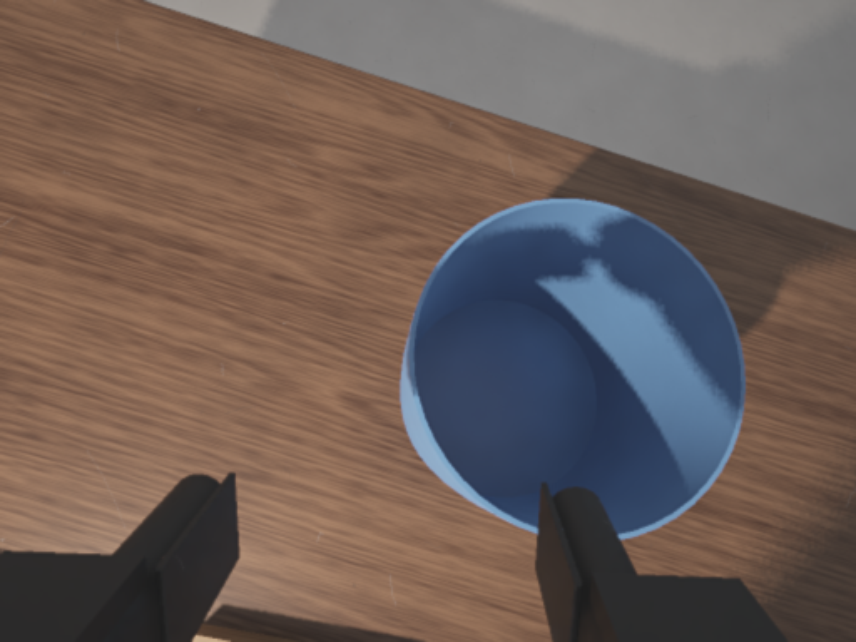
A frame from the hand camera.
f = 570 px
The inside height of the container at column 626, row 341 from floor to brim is 4.5 inches.
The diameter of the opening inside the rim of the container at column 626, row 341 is 4.4 inches.
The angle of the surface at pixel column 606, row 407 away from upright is 4 degrees.
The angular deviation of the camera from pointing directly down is 15 degrees.
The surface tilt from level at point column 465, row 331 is 0 degrees.
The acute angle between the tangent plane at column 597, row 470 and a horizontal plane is 87 degrees.
